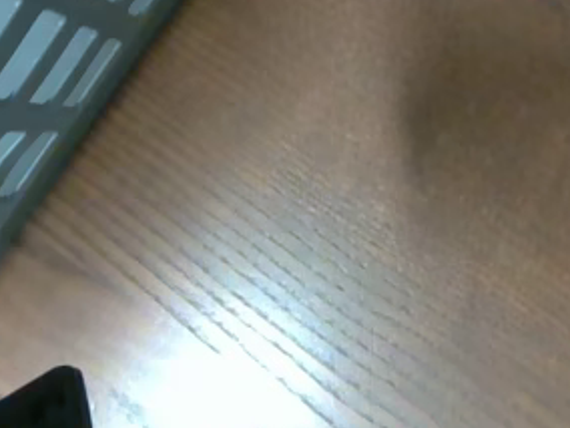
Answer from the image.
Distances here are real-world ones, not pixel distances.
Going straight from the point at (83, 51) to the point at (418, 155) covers 4.9 in.
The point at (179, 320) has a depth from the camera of 10.5 in.
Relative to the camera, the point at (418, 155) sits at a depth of 9.8 in.
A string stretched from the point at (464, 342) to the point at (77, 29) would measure 6.8 in.
